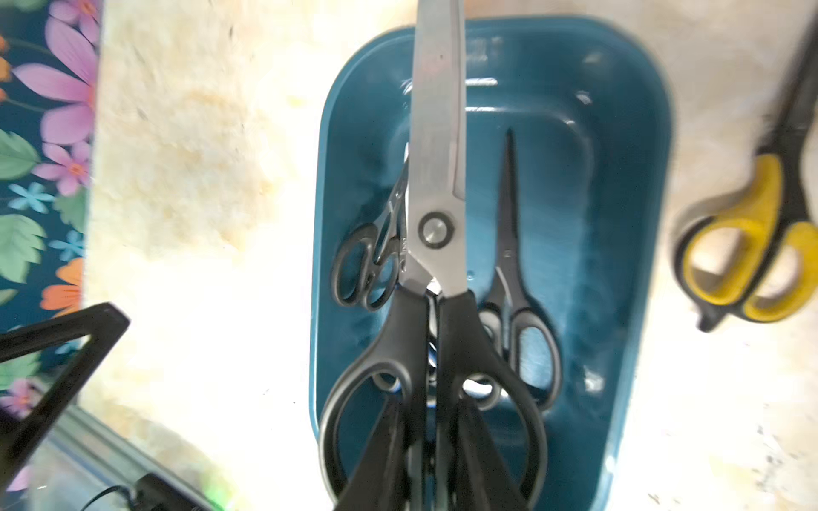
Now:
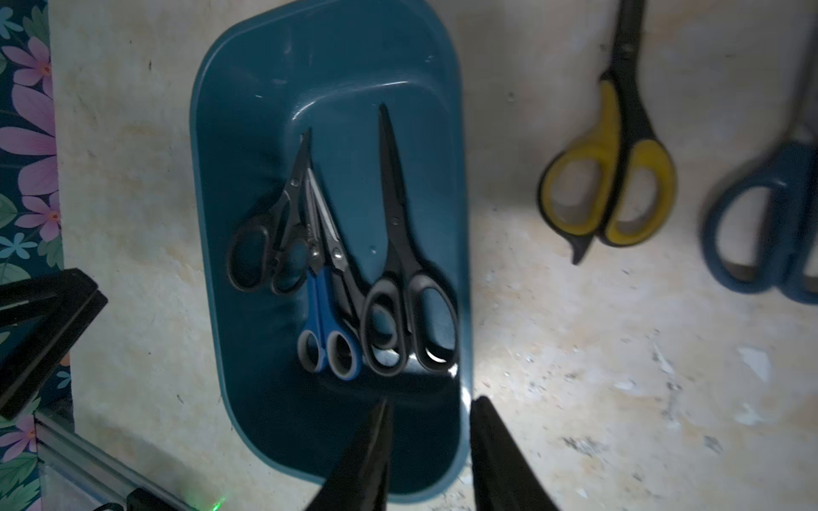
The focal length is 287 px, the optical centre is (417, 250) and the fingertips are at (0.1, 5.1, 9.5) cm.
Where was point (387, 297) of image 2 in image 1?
[487, 329]
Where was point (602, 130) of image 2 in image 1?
[759, 203]
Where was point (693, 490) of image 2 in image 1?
out of view
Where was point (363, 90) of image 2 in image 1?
[491, 110]
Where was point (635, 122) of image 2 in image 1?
[794, 202]
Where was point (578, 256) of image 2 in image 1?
[708, 324]
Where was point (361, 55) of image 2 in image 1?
[509, 77]
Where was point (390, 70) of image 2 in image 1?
[528, 96]
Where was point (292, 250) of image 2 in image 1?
[385, 264]
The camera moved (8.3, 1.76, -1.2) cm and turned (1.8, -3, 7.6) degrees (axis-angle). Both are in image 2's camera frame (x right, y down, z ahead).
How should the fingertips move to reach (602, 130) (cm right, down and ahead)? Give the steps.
Match in image 1: (759, 203)
Lens distortion: small
Corrected for the turn = (759, 203) rotated by (-1.8, 3, -7.6) degrees = (786, 161)
Parallax in x = 786 - 602 = 184 px
Pixels from centre = 786 - 417 = 369 px
Depth = (focal length × move right - pixels from centre × move ahead) / parallax = (287 × 8.3 - 369 × (-1.2)) / 184 = (2382.1 - (-442.8)) / 184 = 2824.9 / 184 = 15.4 cm
Right of the camera ≈ 9.9 cm
Down from the camera ≈ -6.0 cm
From the fingertips = (right, down, depth) - fingertips = (9.9, -6.0, 15.4) - (0.1, 5.1, 9.5) = (9.8, -11.1, 5.9) cm
Between the fingers? no
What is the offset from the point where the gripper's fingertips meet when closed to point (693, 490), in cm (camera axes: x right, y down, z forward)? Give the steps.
Match in image 1: out of view, so can't triangulate
Depth by eye ≈ 16.7 cm
Right of the camera ≈ 16.0 cm
Down from the camera ≈ 13.2 cm
From the fingertips = (right, down, depth) - fingertips = (16.0, 13.2, 16.7) - (0.1, 5.1, 9.5) = (15.9, 8.1, 7.2) cm
Between the fingers? no
